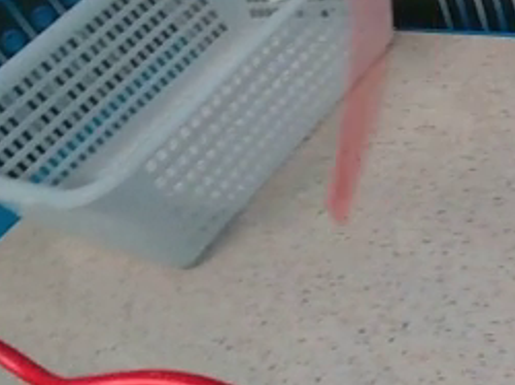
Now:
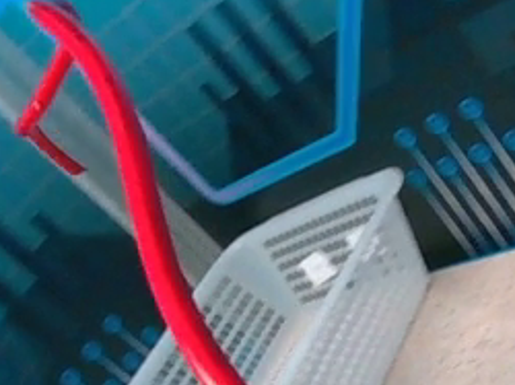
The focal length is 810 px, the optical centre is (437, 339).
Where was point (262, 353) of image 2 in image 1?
[192, 58]
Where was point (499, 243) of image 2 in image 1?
[480, 23]
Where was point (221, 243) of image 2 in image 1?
out of view
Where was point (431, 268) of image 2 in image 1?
[398, 25]
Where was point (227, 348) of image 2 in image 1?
[153, 39]
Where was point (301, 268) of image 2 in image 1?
out of view
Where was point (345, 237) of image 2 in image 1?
out of view
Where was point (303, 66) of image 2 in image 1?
out of view
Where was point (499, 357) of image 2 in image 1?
[437, 148]
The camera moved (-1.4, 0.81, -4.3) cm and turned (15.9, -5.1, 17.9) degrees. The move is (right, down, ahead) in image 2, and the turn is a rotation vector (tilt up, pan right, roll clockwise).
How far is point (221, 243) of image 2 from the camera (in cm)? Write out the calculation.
Match in image 1: out of view, so can't triangulate
Estimated depth: about 90.6 cm
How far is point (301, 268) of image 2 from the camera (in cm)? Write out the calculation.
Match in image 1: out of view, so can't triangulate
Estimated depth: about 83.1 cm
